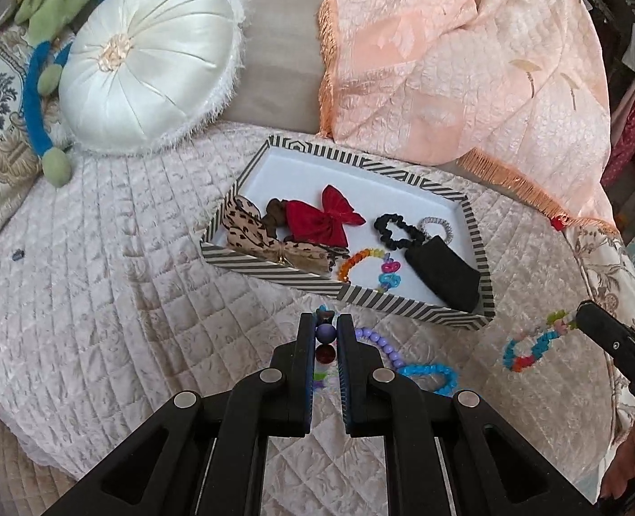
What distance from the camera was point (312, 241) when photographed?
0.299 metres

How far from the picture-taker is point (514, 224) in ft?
1.493

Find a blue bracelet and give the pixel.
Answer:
(430,375)

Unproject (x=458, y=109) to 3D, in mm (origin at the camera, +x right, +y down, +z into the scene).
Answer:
(255, -270, 404)

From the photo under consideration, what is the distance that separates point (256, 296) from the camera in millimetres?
274

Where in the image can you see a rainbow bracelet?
(363, 260)

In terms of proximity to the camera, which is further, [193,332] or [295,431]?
[193,332]

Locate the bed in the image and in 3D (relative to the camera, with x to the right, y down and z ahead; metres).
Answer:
(103, 286), at (-0.236, 0.031, 0.237)

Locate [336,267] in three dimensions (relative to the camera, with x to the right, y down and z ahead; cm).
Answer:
(2.1, 1.1, 30.6)

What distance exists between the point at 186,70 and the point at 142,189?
0.191m

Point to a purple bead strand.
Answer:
[381, 344]

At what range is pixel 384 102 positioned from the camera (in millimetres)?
423

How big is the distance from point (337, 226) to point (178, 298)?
190 millimetres

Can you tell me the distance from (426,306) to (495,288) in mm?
170

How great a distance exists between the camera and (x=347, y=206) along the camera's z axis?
13.79 inches

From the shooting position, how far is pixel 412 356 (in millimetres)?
260

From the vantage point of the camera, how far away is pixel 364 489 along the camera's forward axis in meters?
0.174

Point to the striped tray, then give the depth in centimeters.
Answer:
[477,243], 34.5 centimeters

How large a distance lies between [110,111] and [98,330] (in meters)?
0.337

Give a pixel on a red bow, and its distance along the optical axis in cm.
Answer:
(327, 219), 31.8 cm

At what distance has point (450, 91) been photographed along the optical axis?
39.4 cm

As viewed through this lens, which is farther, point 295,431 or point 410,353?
point 410,353

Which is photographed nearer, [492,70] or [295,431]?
[295,431]
